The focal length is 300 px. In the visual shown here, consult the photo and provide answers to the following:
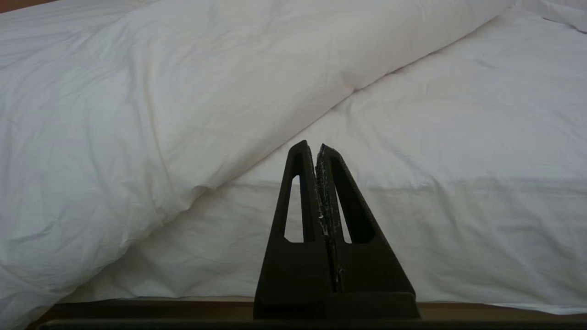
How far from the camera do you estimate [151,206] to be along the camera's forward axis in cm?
31.4

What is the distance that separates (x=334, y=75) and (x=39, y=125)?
1.091ft

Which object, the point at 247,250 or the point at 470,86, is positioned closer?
the point at 247,250

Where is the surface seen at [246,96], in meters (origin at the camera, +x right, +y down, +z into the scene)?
(-0.054, -0.080, 0.339)

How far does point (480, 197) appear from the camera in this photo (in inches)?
13.65

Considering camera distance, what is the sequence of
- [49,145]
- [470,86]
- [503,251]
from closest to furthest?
[49,145]
[503,251]
[470,86]

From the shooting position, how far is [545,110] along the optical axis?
420 mm

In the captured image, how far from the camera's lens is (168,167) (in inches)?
12.06

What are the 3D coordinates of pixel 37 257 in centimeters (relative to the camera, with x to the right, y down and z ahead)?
(-26.2, 9.4, 30.3)

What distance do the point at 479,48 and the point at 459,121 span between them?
0.385m

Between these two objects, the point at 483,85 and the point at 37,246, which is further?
the point at 483,85

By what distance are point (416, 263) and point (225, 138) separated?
0.296 m

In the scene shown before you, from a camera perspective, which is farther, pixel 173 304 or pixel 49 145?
pixel 173 304

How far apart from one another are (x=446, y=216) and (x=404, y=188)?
0.065 meters

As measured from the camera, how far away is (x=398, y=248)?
379 millimetres

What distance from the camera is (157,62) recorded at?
360 mm

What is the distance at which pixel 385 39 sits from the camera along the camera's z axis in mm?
443

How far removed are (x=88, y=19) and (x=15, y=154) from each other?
0.617 meters

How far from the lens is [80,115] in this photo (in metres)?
0.308

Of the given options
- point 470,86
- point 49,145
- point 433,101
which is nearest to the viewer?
point 49,145

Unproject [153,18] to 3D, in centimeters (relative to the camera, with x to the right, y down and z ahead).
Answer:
(-20.6, -21.9, 43.4)

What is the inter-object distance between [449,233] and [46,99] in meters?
0.485

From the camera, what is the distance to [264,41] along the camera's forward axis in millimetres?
396
